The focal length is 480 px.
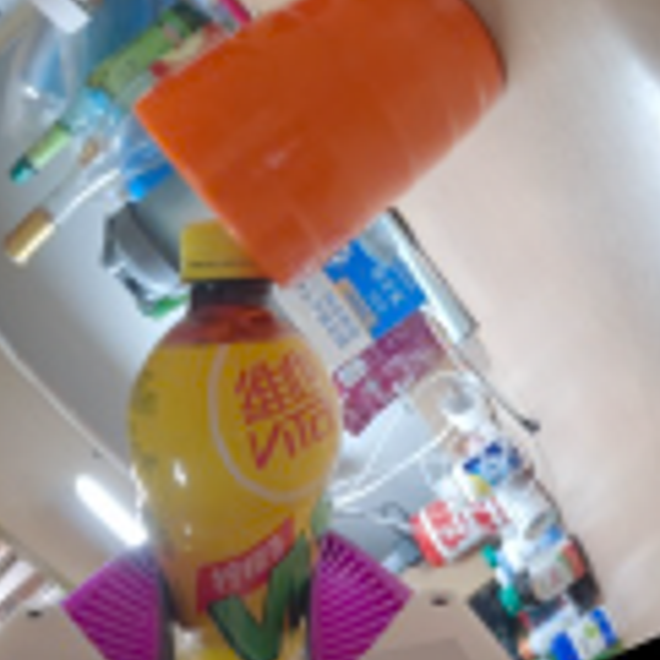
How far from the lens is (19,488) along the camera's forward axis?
0.395m

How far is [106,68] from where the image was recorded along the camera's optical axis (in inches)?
13.33

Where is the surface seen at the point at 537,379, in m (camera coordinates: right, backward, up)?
(0.154, -0.325, -0.034)

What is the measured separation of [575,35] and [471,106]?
0.044 metres

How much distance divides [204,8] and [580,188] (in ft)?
1.028

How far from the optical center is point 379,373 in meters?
0.554

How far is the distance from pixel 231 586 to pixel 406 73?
0.132m

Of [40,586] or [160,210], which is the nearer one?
[160,210]

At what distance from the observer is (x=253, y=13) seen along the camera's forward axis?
0.285 metres

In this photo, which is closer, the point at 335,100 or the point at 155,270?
the point at 335,100

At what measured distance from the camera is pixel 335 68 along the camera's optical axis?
10.2 centimetres

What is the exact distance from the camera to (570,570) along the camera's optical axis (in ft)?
1.487

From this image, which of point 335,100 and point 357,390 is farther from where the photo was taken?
point 357,390

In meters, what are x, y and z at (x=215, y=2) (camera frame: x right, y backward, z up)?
(-0.072, -0.286, 0.245)

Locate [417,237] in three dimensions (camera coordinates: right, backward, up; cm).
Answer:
(7.5, -39.2, 7.7)

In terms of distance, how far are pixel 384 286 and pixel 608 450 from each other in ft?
0.886

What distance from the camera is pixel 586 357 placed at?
21.8cm

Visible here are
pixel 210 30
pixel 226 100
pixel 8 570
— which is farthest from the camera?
pixel 8 570

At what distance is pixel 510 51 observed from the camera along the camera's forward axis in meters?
0.118

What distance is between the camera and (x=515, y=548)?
533mm

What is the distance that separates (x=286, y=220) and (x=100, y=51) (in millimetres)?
374

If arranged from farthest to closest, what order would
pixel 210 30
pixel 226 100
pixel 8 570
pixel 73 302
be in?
pixel 73 302
pixel 8 570
pixel 210 30
pixel 226 100

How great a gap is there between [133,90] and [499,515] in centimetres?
68.7
